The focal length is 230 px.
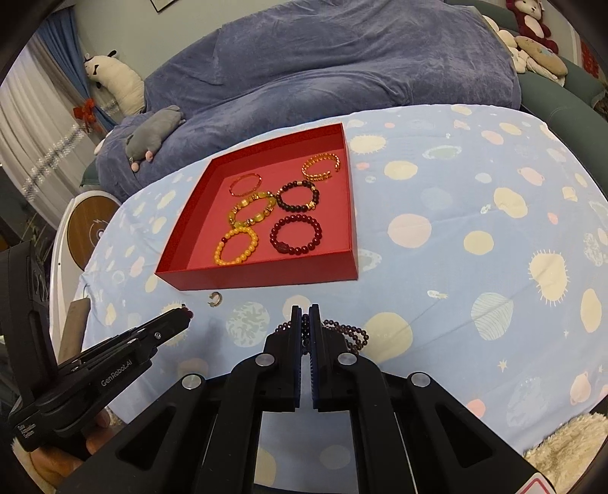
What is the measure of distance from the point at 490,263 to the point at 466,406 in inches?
5.36

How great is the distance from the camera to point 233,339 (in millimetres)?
226

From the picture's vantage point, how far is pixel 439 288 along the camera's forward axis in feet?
0.62

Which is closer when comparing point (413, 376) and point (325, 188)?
point (413, 376)

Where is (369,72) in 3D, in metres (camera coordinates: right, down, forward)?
(0.259, -0.744, 0.715)

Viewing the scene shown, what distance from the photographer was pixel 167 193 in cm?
49.4

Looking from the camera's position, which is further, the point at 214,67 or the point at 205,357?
the point at 214,67

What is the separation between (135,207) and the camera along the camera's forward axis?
1.795 feet

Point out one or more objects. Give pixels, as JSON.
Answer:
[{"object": "bead strand", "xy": [344, 328]}]

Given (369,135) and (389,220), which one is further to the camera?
(369,135)

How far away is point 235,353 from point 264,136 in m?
0.45

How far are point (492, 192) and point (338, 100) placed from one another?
0.72 meters

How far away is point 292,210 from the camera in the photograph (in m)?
0.30

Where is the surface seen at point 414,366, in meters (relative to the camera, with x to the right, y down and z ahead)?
(0.087, 0.089, 0.160)

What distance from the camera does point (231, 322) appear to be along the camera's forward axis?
239 millimetres

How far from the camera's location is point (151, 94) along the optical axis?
1.12 meters

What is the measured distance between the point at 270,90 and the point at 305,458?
116.4 cm

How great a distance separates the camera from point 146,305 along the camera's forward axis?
0.30m
